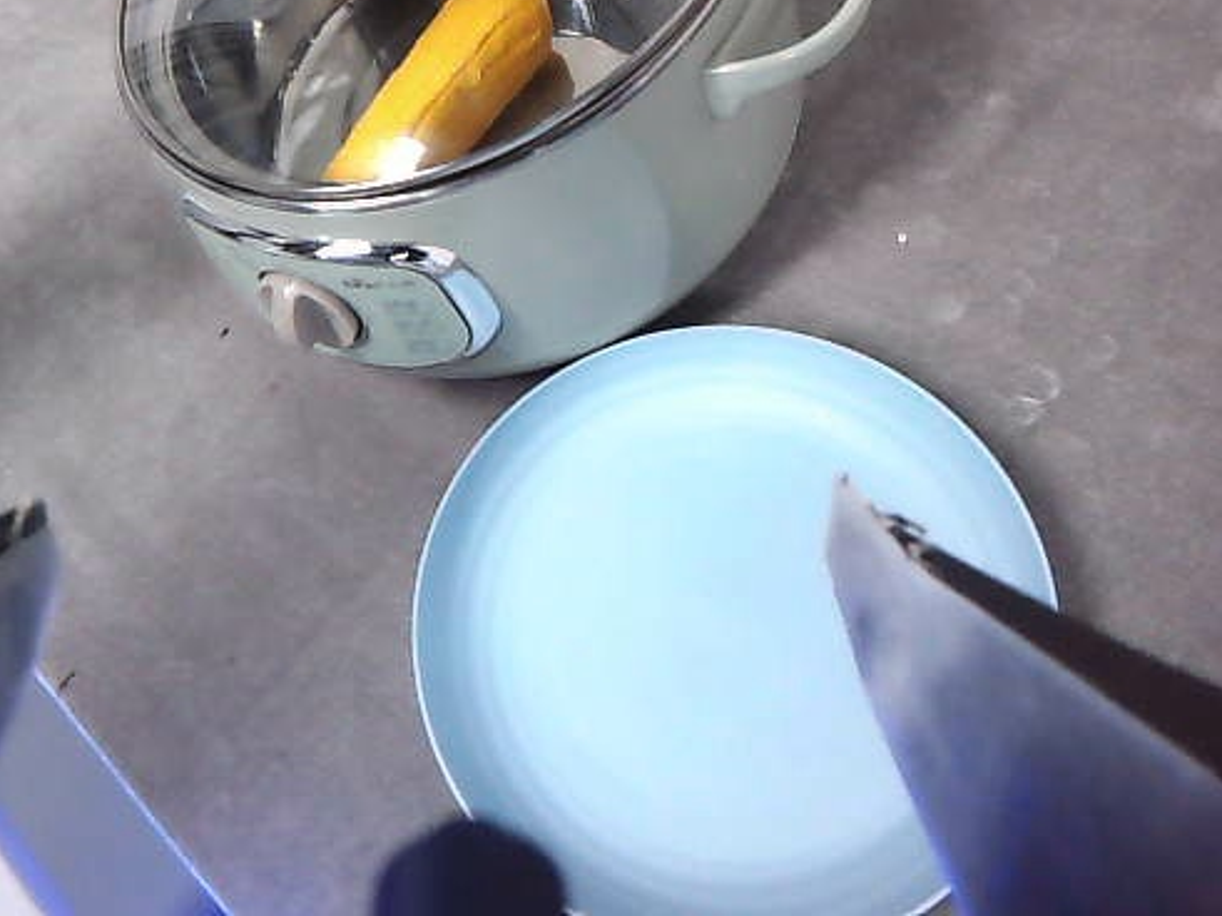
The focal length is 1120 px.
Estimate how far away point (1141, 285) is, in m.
0.390
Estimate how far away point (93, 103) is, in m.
0.620
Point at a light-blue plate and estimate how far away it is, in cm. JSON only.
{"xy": [640, 690], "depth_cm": 8.7}
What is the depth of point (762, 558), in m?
0.379
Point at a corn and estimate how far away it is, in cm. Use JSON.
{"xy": [479, 51], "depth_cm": 42.5}
